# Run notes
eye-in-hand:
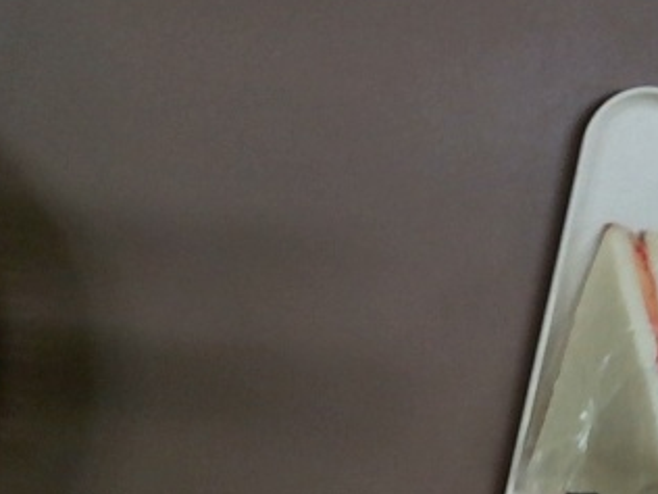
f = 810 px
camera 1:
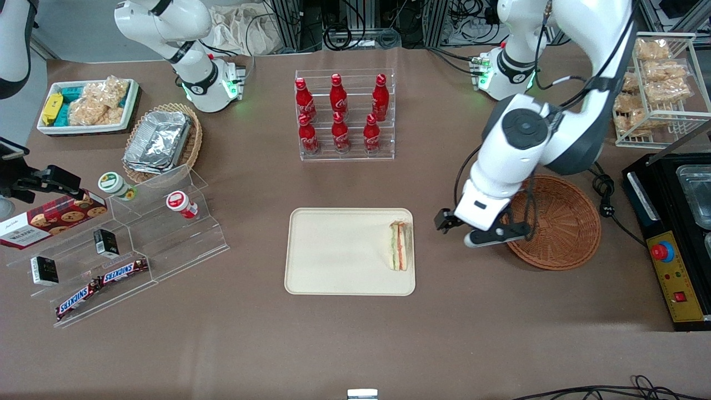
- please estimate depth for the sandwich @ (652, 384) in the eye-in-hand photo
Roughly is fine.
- 357mm
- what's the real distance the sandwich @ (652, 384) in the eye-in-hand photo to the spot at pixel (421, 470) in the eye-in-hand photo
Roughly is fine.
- 124mm
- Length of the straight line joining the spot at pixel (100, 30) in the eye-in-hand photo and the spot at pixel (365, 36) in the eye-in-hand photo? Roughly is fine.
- 127mm
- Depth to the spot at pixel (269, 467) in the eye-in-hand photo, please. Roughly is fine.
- 416mm
